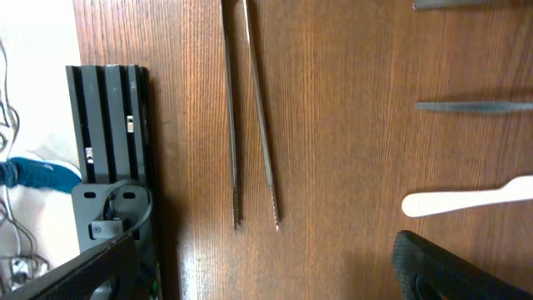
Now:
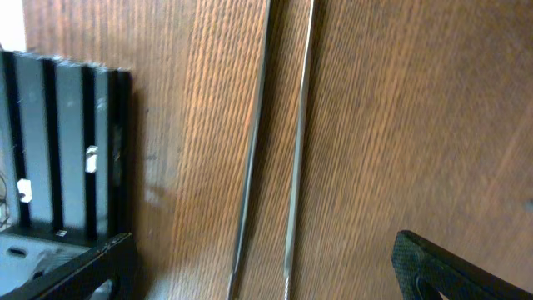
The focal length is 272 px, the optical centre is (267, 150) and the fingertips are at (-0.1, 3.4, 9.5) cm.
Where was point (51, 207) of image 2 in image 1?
[107, 162]
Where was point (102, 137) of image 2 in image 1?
[135, 108]
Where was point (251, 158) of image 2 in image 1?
[231, 110]
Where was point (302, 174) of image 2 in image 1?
[265, 114]
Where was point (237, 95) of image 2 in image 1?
[215, 69]
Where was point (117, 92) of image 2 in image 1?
[140, 79]
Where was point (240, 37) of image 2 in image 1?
[210, 33]
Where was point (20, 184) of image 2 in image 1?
[87, 150]
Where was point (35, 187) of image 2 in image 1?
[96, 152]
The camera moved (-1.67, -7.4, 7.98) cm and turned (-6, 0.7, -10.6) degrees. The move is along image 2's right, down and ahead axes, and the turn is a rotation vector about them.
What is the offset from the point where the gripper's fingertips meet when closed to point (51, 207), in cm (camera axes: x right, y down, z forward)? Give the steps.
In image 1: (107, 162)
Lens distortion: small
Without the rotation = (107, 162) rotated by (6, -0.7, 10.6) degrees = (105, 103)
Shift in y = 103 − 207 = -104 px
Pixels from centre = 103 − 150 = -47 px
Depth = (focal length × move down − pixels from centre × move ahead) / shift = (272 × (-7.4) − (-47) × 7.98) / (-104) = (-2012.8 − (-375.06)) / (-104) = -1637.74 / (-104) = 15.7 cm
Right of the camera ≈ -12.7 cm
Down from the camera ≈ 3.3 cm
From the fingertips = (right, down, depth) − fingertips = (-12.7, 3.3, 15.7) − (-0.1, 3.4, 9.5) = (-12.6, -0.1, 6.2) cm
Would the fingertips close on that exact spot? no
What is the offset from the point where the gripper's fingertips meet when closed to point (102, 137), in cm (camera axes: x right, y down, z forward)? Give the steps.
In image 1: (135, 108)
Lens distortion: small
Without the rotation = (135, 108) rotated by (6, -0.7, 10.6) degrees = (140, 53)
Shift in y = 53 − 137 = -84 px
Pixels from centre = 53 − 150 = -97 px
Depth = (focal length × move down − pixels from centre × move ahead) / shift = (272 × (-7.4) − (-97) × 7.98) / (-84) = (-2012.8 − (-774.06)) / (-84) = -1238.74 / (-84) = 14.7 cm
Right of the camera = (x − centre x) × depth / focal length = (102 − 267) × 14.7 / 272 = -8.9 cm
Down from the camera = (y − centre y) × depth / focal length = (137 − 150) × 14.7 / 272 = -0.7 cm
From the fingertips = (right, down, depth) − fingertips = (-8.9, -0.7, 14.7) − (-0.1, 3.4, 9.5) = (-8.8, -4.1, 5.2) cm
Would the fingertips close on that exact spot? no
